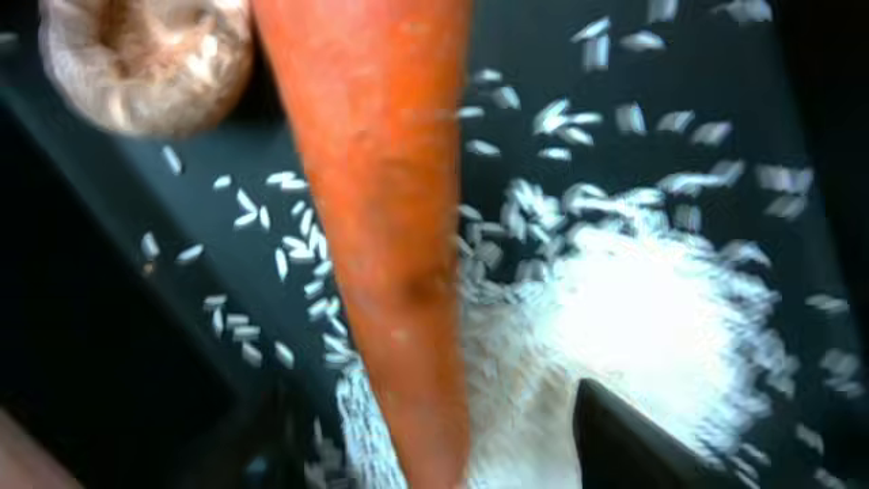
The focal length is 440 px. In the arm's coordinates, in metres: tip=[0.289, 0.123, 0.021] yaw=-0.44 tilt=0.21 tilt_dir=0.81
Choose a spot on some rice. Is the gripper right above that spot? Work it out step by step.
Rice: pixel (638, 313)
Going straight down, the gripper lands at: (430, 392)
Gap right in the image ≈ 0.058 m
Gap up in the image ≈ 0.008 m
Image right, in the arm's axes = (cos(yaw), sin(yaw)) = (cos(-0.44), sin(-0.44)) = (0.905, -0.426)
Image up, in the arm's axes = (-sin(yaw), cos(yaw)) = (0.426, 0.905)
Move = gap right · image right + gap up · image up = 0.058 · (0.905, -0.426) + 0.008 · (0.426, 0.905) = (0.056, -0.017) m
New position = tip + move = (0.289, 0.123) + (0.056, -0.017) = (0.345, 0.106) m
Distance to move = √(0.056² + (-0.017)²) = 0.059 m
Lined up (within 0.02 m)? 0.059 ≥ 0.02, so no
